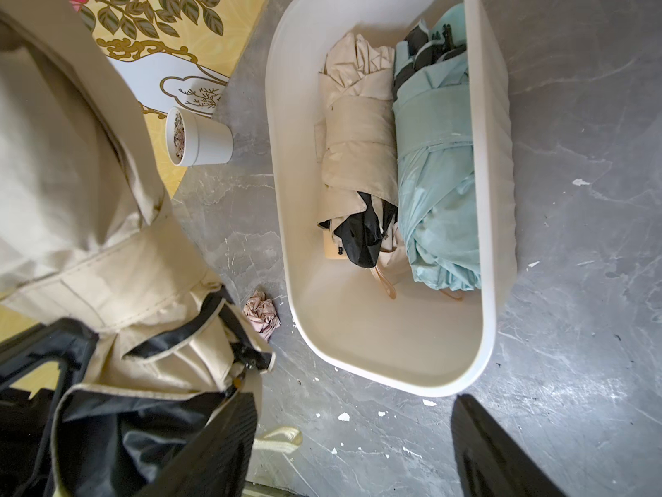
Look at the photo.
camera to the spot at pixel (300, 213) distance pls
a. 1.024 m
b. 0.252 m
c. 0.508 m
b
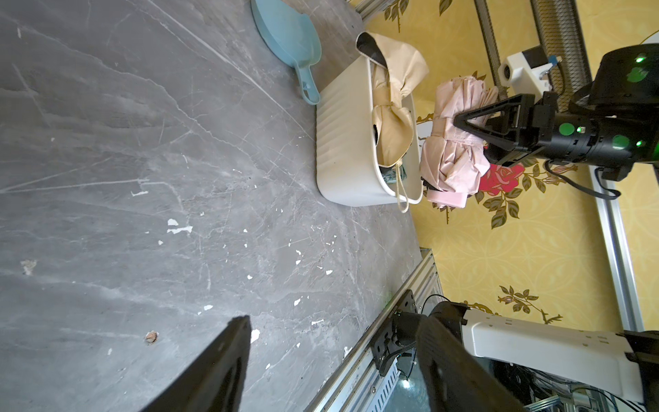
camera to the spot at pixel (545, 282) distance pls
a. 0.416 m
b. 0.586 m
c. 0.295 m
b
